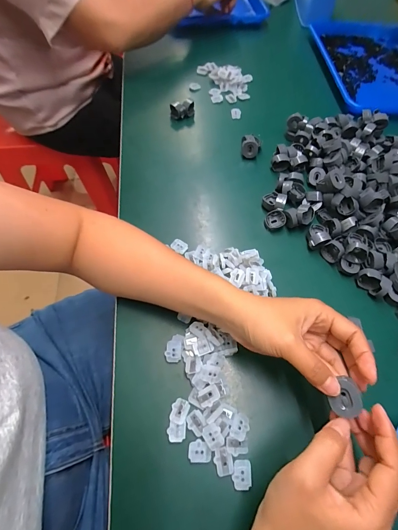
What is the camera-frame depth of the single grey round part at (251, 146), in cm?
47.1
